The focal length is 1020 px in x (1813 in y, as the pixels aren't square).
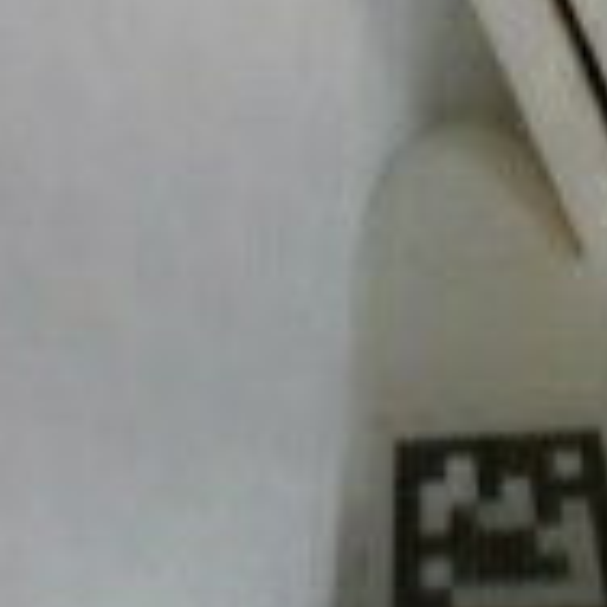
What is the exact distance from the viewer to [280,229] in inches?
5.96

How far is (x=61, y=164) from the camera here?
15.2 centimetres

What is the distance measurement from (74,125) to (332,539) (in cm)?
5.2

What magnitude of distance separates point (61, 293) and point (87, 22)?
2.4 centimetres

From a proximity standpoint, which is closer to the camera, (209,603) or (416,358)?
(416,358)

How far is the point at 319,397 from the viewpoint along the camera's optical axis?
15.7cm

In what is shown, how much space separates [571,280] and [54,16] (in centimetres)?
7.7

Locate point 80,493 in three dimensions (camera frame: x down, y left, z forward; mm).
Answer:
(16, 34, 164)

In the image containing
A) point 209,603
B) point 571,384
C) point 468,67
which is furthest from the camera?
point 209,603

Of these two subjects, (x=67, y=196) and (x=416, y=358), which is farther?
(x=67, y=196)

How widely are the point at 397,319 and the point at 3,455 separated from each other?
0.270ft

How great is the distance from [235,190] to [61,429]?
0.114 ft

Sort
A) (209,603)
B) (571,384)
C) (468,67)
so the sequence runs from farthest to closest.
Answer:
(209,603) > (468,67) > (571,384)

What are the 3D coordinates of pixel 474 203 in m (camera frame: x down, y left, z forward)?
(-0.006, -0.019, 0.114)

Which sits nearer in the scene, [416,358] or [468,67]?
[416,358]

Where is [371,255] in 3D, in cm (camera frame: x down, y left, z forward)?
(-0.3, -0.7, 11.3)

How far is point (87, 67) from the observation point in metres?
0.149

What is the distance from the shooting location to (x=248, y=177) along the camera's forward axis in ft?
0.493

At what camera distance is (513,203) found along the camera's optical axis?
0.375 ft

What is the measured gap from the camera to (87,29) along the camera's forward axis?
0.484 feet

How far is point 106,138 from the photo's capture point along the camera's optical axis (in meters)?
0.151

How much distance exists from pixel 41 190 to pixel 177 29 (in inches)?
0.95

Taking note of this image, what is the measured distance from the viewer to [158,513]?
16.3 cm
